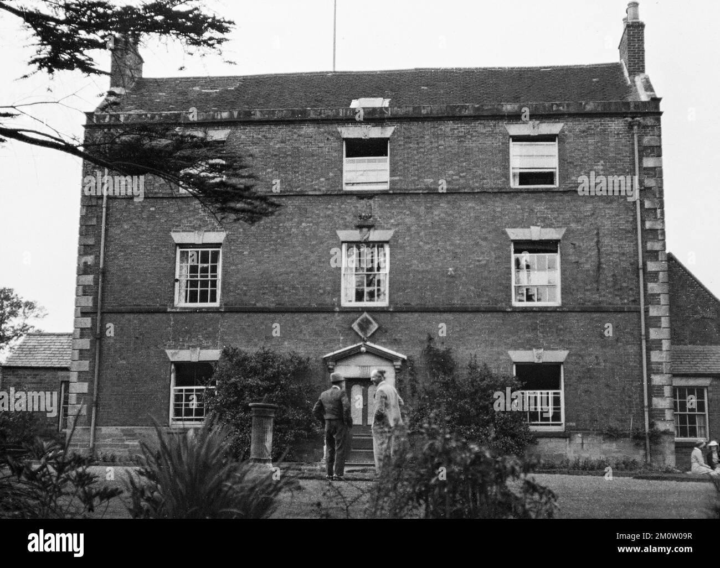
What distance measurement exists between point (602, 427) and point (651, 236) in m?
4.81

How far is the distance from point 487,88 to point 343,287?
7377mm

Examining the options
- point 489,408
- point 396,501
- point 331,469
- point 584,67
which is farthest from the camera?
point 584,67

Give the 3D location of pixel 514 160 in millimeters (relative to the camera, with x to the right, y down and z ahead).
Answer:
(3926, -3144, 20953)

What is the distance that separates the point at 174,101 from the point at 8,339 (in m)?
33.9

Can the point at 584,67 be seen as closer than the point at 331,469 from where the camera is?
No

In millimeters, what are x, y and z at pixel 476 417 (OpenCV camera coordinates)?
(2698, 3116, 19141)

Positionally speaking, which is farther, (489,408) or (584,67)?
(584,67)

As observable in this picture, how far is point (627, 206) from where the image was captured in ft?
66.7

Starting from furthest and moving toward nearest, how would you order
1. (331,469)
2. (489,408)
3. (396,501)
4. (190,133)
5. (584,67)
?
(584,67), (489,408), (331,469), (190,133), (396,501)

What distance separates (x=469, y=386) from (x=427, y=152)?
238 inches

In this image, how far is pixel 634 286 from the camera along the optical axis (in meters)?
20.0

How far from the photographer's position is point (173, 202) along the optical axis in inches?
840

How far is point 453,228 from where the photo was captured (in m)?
20.6

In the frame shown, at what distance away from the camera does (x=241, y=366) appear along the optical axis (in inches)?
790

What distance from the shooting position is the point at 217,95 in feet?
77.7

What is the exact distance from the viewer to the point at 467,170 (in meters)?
20.9

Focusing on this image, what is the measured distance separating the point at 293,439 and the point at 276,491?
12.3 metres

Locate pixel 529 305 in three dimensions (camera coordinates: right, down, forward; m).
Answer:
(4.14, 0.53, 20.09)

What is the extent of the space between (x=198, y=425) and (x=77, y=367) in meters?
3.68

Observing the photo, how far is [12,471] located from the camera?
7328 millimetres

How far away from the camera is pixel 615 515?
31.9 ft

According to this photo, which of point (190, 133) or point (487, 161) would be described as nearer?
point (190, 133)
